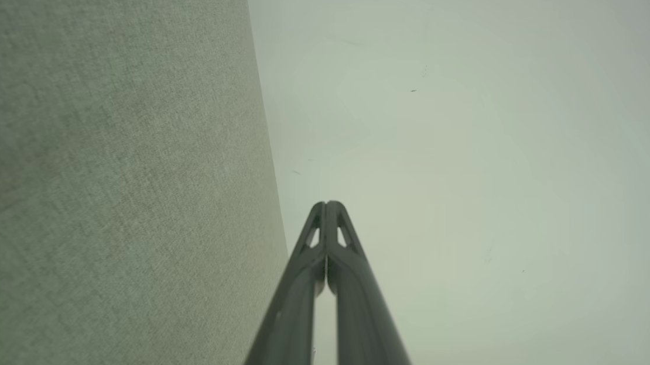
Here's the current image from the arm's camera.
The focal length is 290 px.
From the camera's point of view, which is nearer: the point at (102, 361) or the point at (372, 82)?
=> The point at (102, 361) is in front.
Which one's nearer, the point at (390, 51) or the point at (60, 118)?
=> That would be the point at (60, 118).
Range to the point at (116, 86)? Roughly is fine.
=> Somewhere near 17 cm.
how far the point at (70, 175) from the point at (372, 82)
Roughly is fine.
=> That's roughly 49 cm.
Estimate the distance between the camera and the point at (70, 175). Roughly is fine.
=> Around 14 cm.
